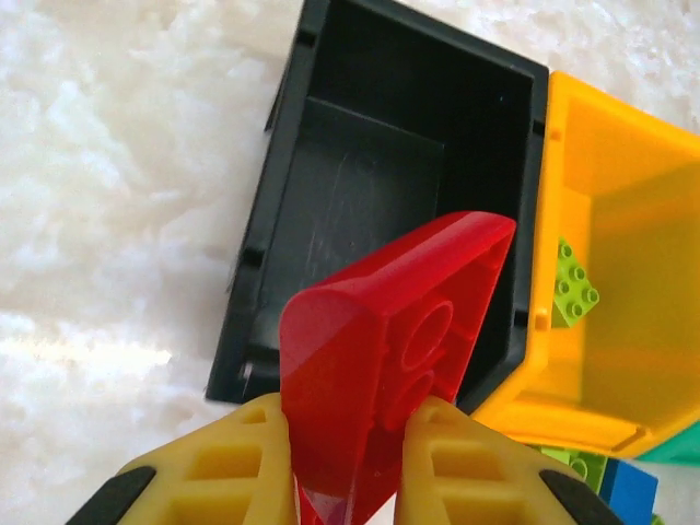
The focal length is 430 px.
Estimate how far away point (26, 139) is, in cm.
20.1
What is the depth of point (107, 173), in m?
0.210
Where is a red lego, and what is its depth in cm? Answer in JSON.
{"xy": [373, 343], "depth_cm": 6.0}
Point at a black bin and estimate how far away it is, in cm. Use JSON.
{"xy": [407, 120], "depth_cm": 25.3}
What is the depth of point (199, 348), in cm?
21.2
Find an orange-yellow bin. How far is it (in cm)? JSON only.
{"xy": [606, 385], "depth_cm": 26.1}
